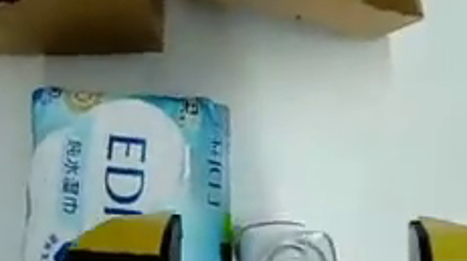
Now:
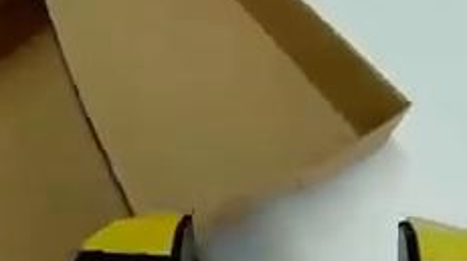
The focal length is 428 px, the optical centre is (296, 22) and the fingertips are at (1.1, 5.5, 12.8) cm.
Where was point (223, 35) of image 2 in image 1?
out of view
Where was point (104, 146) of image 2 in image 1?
out of view
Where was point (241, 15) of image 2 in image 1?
out of view
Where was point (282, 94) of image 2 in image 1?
out of view
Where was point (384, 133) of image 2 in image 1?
[386, 25]
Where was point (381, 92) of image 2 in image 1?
out of view
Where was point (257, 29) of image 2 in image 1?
out of view
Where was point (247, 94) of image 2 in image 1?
out of view
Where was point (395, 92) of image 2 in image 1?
out of view
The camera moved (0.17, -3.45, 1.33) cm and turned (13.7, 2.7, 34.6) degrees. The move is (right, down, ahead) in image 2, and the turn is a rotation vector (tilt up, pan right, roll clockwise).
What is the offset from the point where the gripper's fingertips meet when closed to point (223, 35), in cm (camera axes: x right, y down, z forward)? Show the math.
Match in image 1: out of view, so can't triangulate
Depth by eye ≈ 30.7 cm
Right of the camera = (x - centre x) * depth / focal length = (223 - 296) * 30.7 / 428 = -5.2 cm
Down from the camera = (y - centre y) * depth / focal length = (35 - 22) * 30.7 / 428 = 0.9 cm
Offset = (right, down, depth) - fingertips = (-5.2, 0.9, 30.7) - (1.1, 5.5, 12.8) = (-6.3, -4.6, 17.9) cm
If I closed now, would that point be between the fingertips? no
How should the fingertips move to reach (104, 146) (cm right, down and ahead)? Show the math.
Match in image 1: out of view, so can't triangulate
Depth by eye ≈ 19.1 cm
Right of the camera ≈ -9.6 cm
Down from the camera ≈ 6.1 cm
Offset = (right, down, depth) - fingertips = (-9.6, 6.1, 19.1) - (1.1, 5.5, 12.8) = (-10.7, 0.6, 6.3) cm
If I closed now, would that point be between the fingertips? no
